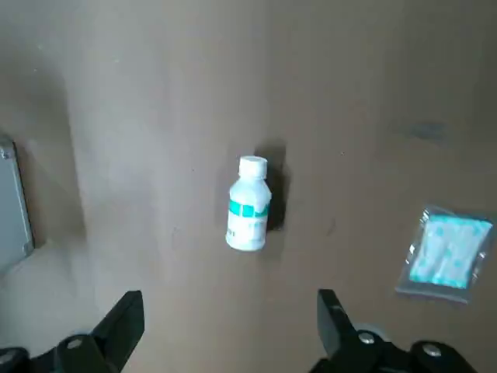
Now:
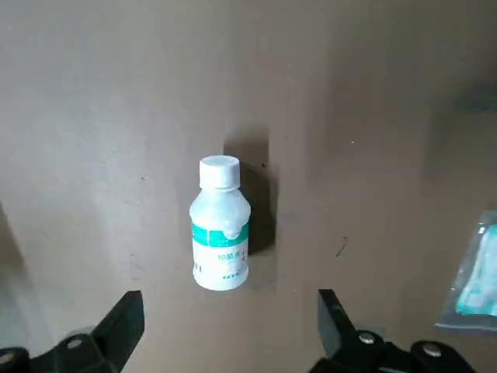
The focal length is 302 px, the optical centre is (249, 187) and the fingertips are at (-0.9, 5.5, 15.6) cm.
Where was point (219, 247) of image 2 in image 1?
[249, 217]
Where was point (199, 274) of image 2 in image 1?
[231, 238]
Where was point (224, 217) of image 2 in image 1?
[255, 197]
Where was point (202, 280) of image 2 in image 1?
[232, 242]
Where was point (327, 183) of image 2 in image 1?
[325, 181]
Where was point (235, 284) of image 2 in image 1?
[257, 246]
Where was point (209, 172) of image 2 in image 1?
[248, 164]
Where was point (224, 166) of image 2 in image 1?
[258, 162]
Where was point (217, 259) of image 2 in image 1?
[247, 226]
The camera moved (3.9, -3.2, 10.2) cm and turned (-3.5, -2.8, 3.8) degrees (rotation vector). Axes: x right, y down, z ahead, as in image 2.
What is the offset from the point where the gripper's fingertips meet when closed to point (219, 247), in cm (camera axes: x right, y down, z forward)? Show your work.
Same point in image 1: (249, 217)
Lens distortion: small
Without the rotation = (249, 217) rotated by (3.5, 2.8, -3.8) degrees = (265, 198)
Parallax in y = 198 - 247 = -49 px
Pixels from centre = 198 - 187 = 11 px
Depth = (focal length * move down - pixels from centre * move ahead) / parallax = (302 * (-3.2) - 11 * 10.2) / (-49) = (-966.4 - 112.2) / (-49) = -1078.6 / (-49) = 22.0 cm
Right of the camera = (x - centre x) * depth / focal length = (219 - 249) * 22.0 / 302 = -2.2 cm
Down from the camera = (y - centre y) * depth / focal length = (247 - 187) * 22.0 / 302 = 4.4 cm
Offset = (right, down, depth) - fingertips = (-2.2, 4.4, 22.0) - (-0.9, 5.5, 15.6) = (-1.3, -1.1, 6.4) cm
Would the fingertips close on that exact spot? no
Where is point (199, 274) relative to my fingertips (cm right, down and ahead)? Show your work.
Same point in image 1: (231, 238)
Lens distortion: small
Without the rotation = (231, 238) rotated by (3.5, 2.8, -3.8) degrees = (249, 220)
Parallax in y = 220 - 274 = -54 px
Pixels from centre = 220 - 187 = 33 px
Depth = (focal length * move down - pixels from centre * move ahead) / parallax = (302 * (-3.2) - 33 * 10.2) / (-54) = (-966.4 - 336.6) / (-54) = -1303 / (-54) = 24.1 cm
Right of the camera = (x - centre x) * depth / focal length = (199 - 249) * 24.1 / 302 = -4.0 cm
Down from the camera = (y - centre y) * depth / focal length = (274 - 187) * 24.1 / 302 = 6.9 cm
Offset = (right, down, depth) - fingertips = (-4.0, 6.9, 24.1) - (-0.9, 5.5, 15.6) = (-3.1, 1.4, 8.5) cm
Would the fingertips close on that exact spot? no
